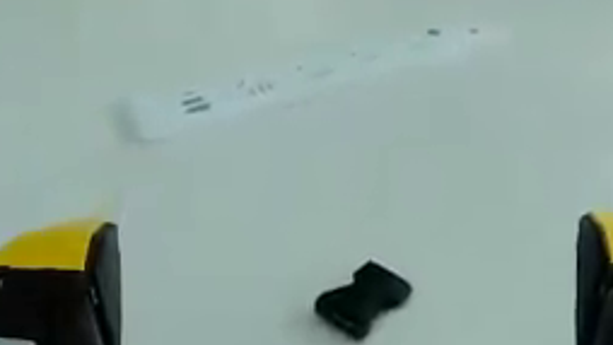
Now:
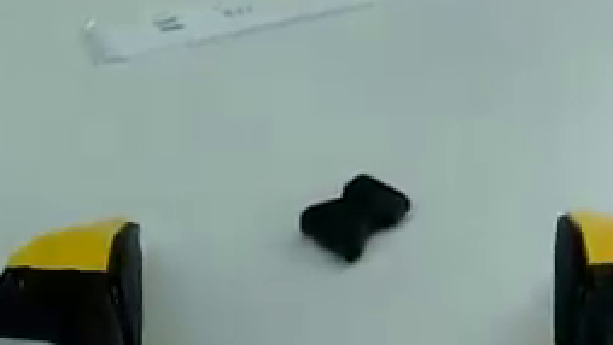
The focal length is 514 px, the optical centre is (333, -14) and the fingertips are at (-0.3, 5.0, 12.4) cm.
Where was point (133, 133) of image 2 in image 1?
[163, 217]
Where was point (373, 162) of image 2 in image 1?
[382, 252]
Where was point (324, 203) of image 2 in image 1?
[336, 289]
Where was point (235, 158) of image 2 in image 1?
[255, 242]
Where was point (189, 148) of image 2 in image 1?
[213, 232]
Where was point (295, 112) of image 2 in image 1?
[311, 197]
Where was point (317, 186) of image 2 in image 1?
[329, 271]
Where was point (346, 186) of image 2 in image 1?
[356, 273]
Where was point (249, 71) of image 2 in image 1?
[269, 153]
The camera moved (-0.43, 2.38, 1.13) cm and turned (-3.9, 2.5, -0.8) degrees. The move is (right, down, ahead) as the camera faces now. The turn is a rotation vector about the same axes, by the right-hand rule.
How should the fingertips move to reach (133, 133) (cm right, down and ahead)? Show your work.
In image 1: (163, 217)
Lens distortion: too large to triangulate
Depth ≈ 17.4 cm
Right of the camera ≈ -7.4 cm
Down from the camera ≈ 5.4 cm
Offset = (right, down, depth) − fingertips = (-7.4, 5.4, 17.4) − (-0.3, 5.0, 12.4) = (-7.1, 0.4, 5.0) cm
If I closed now, would that point be between the fingertips? no
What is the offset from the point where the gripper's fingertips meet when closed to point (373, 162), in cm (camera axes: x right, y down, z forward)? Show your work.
In image 1: (382, 252)
Lens distortion: too large to triangulate
Depth ≈ 16.6 cm
Right of the camera ≈ 1.3 cm
Down from the camera ≈ 6.0 cm
Offset = (right, down, depth) − fingertips = (1.3, 6.0, 16.6) − (-0.3, 5.0, 12.4) = (1.6, 1.0, 4.2) cm
If I closed now, would that point be between the fingertips? no
